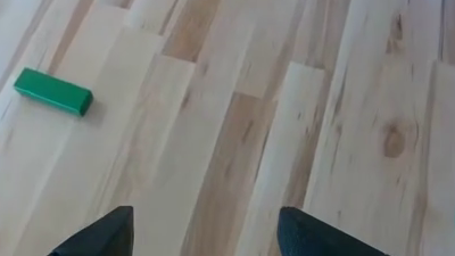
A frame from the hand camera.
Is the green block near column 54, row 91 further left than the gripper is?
yep
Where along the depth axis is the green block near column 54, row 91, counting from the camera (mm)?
about 354 millimetres
